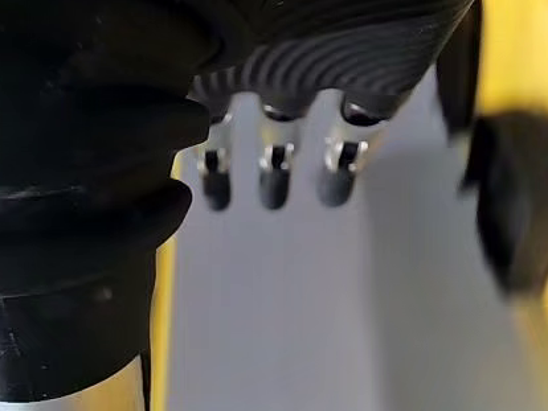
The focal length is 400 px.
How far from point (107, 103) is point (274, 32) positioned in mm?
44

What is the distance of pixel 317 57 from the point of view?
9.9 centimetres

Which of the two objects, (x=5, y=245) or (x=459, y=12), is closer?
(x=5, y=245)

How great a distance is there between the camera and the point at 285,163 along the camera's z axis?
0.626 ft

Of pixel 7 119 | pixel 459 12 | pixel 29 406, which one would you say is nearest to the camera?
pixel 7 119

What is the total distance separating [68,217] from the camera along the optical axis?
5.4 cm

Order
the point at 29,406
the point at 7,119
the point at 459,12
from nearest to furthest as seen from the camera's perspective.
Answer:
the point at 7,119, the point at 29,406, the point at 459,12

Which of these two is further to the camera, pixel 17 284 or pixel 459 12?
pixel 459 12

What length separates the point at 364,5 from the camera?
8.3cm

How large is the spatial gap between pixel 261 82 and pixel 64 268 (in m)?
0.072

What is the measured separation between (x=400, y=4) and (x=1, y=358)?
9.7cm

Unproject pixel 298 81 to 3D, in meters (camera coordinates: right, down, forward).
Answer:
(0.006, -0.031, 0.108)

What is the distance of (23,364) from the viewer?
61 millimetres

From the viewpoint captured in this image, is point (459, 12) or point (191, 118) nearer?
point (191, 118)

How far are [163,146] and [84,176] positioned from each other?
0.044 feet

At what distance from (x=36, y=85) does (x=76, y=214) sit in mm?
18

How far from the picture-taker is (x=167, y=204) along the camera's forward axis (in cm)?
6.7

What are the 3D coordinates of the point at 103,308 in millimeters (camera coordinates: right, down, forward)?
(-28, 17, 62)

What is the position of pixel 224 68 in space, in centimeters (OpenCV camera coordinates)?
(-0.9, -2.4, 7.4)

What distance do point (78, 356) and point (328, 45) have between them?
0.268 ft

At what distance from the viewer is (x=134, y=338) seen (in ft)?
0.231

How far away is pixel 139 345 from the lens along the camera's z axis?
73mm

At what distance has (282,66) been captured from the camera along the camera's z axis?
10.0 centimetres
